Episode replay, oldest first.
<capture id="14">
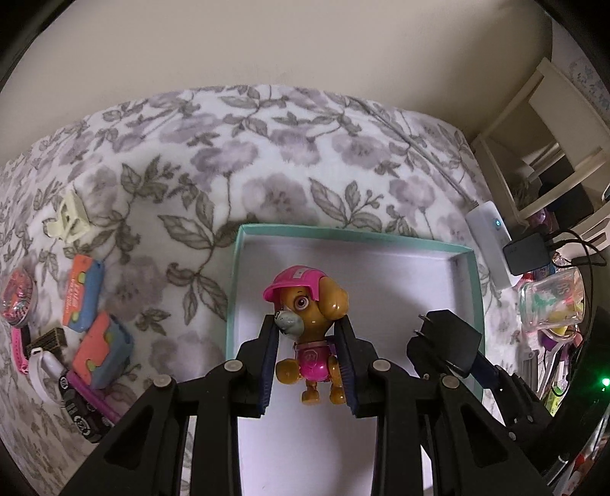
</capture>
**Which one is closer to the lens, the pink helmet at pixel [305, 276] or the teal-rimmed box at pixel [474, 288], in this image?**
The pink helmet

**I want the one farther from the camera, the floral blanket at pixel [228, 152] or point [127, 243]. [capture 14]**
The floral blanket at pixel [228, 152]

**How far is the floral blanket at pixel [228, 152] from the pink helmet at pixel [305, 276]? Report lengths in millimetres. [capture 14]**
181 mm

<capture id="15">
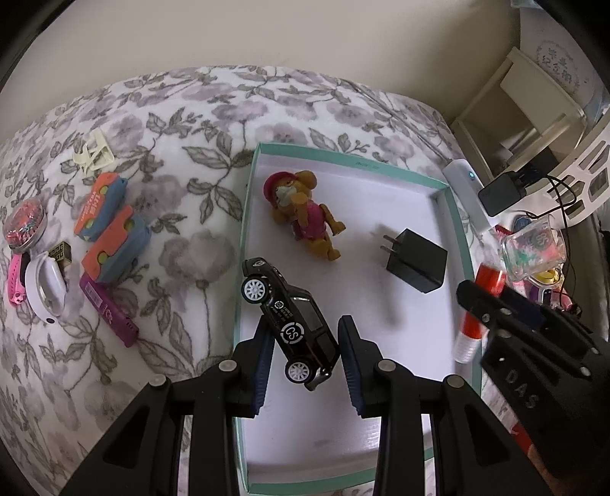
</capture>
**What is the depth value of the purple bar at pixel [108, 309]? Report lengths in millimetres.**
137 mm

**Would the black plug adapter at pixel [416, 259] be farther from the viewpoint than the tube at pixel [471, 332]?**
Yep

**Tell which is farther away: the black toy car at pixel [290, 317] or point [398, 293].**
Point [398, 293]

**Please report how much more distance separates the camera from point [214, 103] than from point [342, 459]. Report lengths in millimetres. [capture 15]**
94 mm

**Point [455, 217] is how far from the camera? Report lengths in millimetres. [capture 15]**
230 mm

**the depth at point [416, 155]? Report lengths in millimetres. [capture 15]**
288 mm

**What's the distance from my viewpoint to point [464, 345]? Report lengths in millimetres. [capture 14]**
140 mm

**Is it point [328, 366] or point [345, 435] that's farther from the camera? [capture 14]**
Point [345, 435]

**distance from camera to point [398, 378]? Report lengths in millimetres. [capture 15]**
67 mm

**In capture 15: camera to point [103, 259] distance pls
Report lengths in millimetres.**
141 mm

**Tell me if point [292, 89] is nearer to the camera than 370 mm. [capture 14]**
Yep

